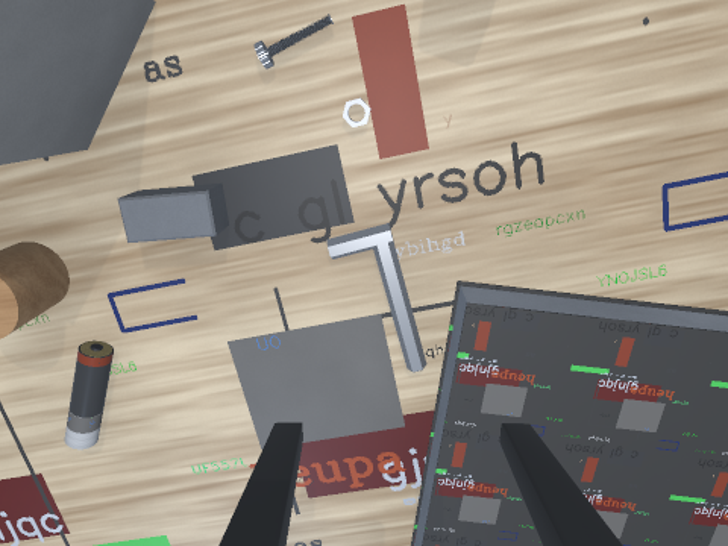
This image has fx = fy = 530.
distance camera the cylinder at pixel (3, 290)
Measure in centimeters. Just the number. 19.4
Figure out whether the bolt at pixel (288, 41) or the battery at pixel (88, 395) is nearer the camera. bolt
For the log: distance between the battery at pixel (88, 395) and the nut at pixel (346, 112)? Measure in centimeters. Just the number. 16.5
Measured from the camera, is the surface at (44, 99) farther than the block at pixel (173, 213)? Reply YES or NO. NO.
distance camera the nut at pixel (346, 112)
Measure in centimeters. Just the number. 19.9
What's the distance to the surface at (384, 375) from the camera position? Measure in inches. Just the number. 9.4
